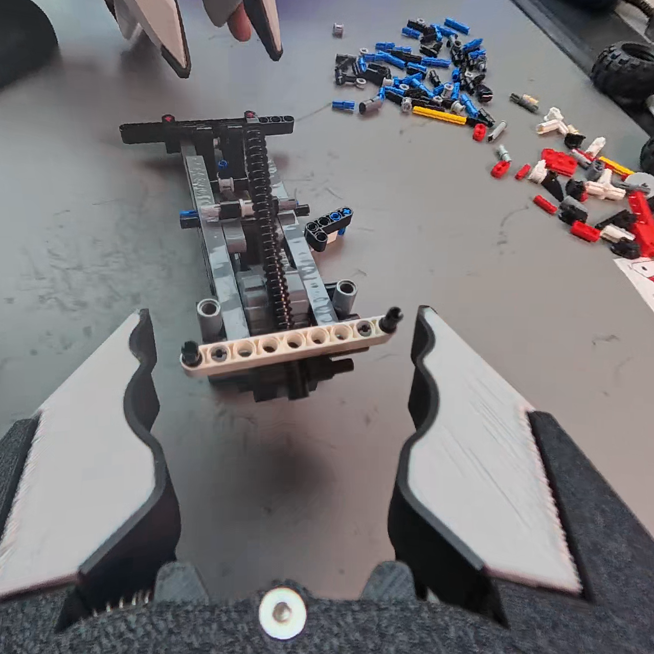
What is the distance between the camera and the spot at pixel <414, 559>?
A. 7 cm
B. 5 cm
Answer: A
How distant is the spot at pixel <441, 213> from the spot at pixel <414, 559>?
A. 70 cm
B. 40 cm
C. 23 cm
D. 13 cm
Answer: C
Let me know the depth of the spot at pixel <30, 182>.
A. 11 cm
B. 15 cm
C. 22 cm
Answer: C
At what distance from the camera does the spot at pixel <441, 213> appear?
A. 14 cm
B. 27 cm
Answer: B
